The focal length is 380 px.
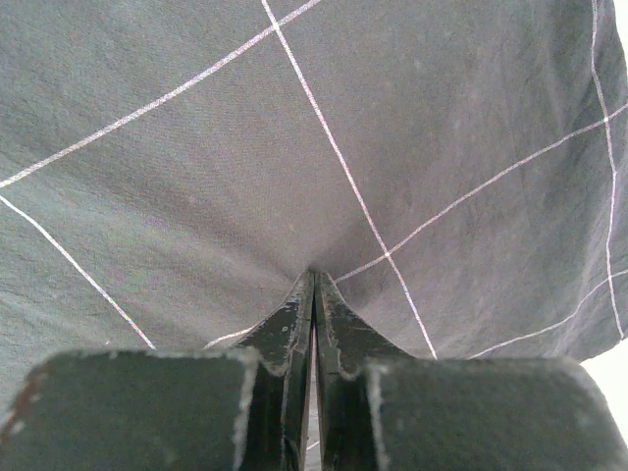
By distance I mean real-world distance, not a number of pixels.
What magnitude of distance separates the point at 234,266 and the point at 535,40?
0.428ft

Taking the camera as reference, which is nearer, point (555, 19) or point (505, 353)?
point (555, 19)

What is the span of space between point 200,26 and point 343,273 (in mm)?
97

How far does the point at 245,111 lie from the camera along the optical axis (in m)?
0.118

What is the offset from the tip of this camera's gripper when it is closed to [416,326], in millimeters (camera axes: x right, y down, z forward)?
(47, 25, 25)

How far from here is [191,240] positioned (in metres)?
0.133

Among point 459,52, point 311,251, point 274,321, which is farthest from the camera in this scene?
point 311,251

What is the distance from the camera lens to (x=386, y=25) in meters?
0.116

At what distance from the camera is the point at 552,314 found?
19.2 centimetres

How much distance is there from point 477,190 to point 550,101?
41mm

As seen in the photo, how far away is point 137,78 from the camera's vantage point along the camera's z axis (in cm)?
10.8

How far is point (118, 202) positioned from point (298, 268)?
66 mm

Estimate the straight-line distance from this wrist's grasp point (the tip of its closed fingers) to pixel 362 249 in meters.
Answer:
0.023

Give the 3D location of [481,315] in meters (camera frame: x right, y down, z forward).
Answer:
(0.077, 0.038, 0.180)

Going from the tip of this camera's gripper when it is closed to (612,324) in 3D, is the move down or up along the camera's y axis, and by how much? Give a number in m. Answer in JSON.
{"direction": "down", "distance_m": 0.032}

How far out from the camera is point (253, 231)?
13.7cm

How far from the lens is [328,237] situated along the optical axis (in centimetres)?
14.4

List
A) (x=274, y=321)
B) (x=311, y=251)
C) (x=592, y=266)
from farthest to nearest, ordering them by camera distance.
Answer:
(x=592, y=266) → (x=311, y=251) → (x=274, y=321)

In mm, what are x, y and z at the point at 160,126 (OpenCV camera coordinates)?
(-47, -33, 114)

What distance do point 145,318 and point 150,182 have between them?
5.4 cm

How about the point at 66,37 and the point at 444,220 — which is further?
the point at 444,220

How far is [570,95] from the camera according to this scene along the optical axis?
0.461ft

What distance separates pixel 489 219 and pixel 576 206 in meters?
0.043

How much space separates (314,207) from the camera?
0.138 meters

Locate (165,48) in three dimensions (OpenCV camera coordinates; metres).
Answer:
(-0.042, -0.052, 0.106)

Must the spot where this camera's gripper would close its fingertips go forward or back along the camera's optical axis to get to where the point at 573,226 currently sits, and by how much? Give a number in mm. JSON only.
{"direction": "forward", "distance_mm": 20}

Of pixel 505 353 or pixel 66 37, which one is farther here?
pixel 505 353
